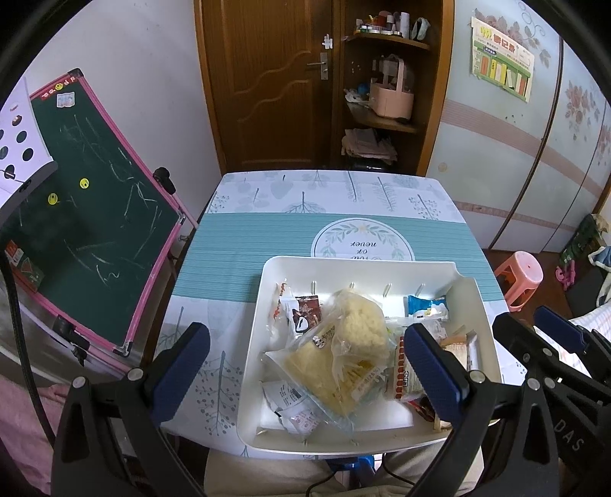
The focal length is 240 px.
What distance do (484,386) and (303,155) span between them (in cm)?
174.9

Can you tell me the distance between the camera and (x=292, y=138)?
4.927 feet

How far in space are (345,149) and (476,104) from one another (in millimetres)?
844

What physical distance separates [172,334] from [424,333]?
1.241 ft

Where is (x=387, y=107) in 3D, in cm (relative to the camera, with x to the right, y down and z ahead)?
(38.6, -70.7, 88.0)

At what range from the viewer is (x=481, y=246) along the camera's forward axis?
1.312 meters

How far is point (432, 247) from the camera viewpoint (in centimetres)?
44.8

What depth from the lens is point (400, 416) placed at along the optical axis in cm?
24.9

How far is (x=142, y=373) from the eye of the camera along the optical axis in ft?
0.207

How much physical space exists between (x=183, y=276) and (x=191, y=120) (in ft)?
4.026

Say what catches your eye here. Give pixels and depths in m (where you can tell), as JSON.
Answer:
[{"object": "white bin", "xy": [474, 301], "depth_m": 0.279}, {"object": "blue packet", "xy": [424, 306], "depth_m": 0.337}, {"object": "pink stool", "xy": [519, 275]}, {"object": "table", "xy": [267, 237], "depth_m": 0.473}]

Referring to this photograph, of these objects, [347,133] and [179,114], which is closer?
[179,114]

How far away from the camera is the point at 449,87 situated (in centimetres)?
62.5

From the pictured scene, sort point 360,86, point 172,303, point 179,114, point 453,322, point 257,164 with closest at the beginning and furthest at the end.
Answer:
point 453,322
point 172,303
point 179,114
point 360,86
point 257,164

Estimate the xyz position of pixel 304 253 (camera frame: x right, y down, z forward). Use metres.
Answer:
(0.001, -0.011, 0.444)

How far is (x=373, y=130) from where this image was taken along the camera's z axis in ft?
4.339

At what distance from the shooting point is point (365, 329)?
0.795 feet

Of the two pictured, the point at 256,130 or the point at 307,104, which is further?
the point at 256,130
